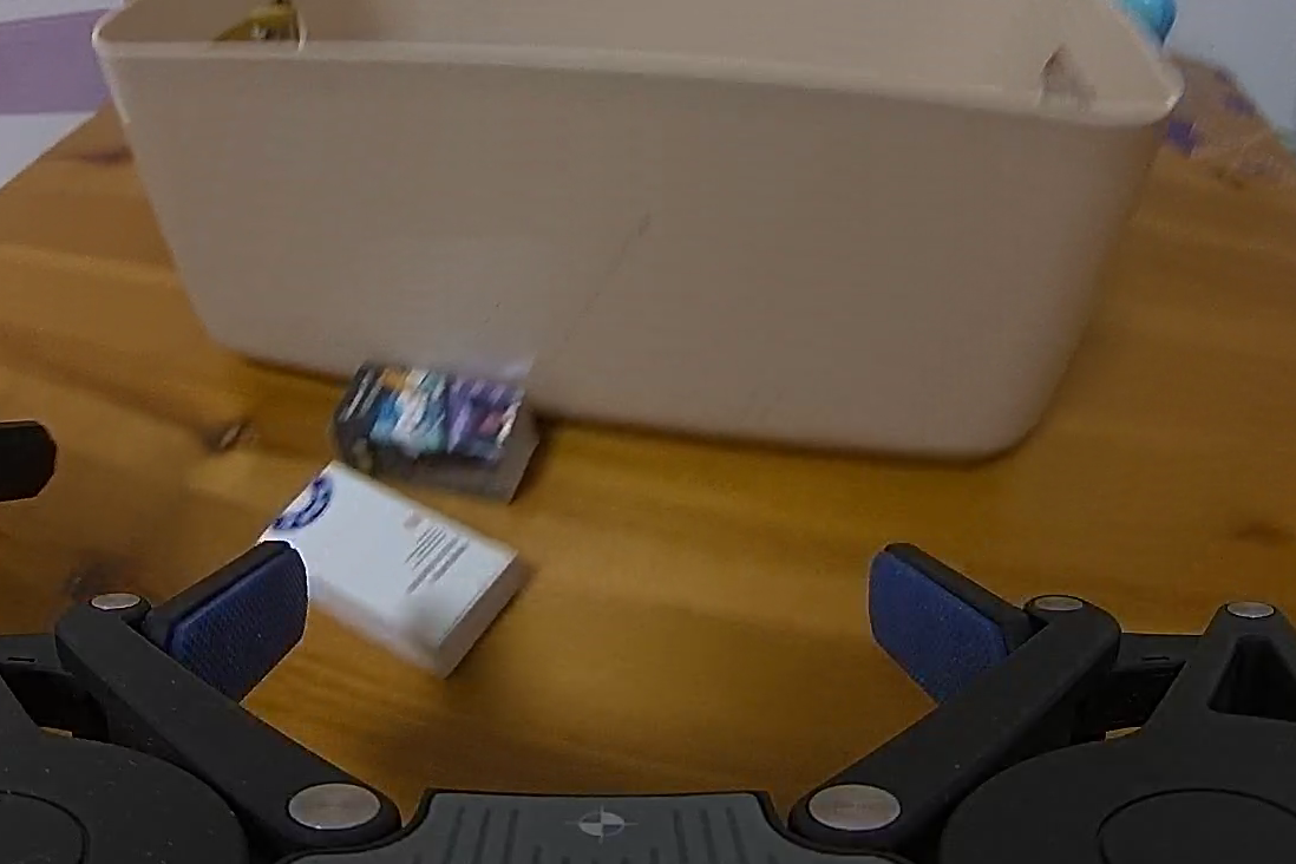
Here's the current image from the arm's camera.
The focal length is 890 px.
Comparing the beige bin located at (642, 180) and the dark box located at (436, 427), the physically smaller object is the dark box.
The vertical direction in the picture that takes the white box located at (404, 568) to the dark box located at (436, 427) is up.
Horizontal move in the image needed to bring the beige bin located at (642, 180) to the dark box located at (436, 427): left.
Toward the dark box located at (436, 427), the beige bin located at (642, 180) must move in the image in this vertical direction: down.
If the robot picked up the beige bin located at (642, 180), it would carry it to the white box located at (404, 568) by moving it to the left in the frame.
